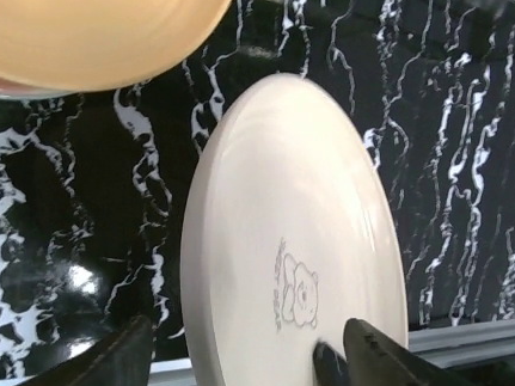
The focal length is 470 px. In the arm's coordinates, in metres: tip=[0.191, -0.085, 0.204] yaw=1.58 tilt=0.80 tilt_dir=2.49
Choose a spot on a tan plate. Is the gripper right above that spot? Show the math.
Tan plate: at (62, 29)
Where the gripper would land: (96, 223)
Error right in the picture: about -0.024 m
Error up in the picture: about 0.105 m
Picture right, in the arm's axes = (cos(yaw), sin(yaw)) = (cos(1.58), sin(1.58)) = (-0.009, 1.000)
Picture up, in the arm's axes = (-sin(yaw), cos(yaw)) = (-1.000, -0.009)
Move = error right * picture right + error up * picture up = -0.024 * (-0.009, 1.000) + 0.105 * (-1.000, -0.009) = (-0.105, -0.025) m
Goal = tip + move = (0.191, -0.085) + (-0.105, -0.025) = (0.086, -0.110) m
Length of the move = sqrt((-0.105)^2 + (-0.025)^2) = 0.108 m
Lined up (within 0.02 m)? 0.108 >= 0.02, so no
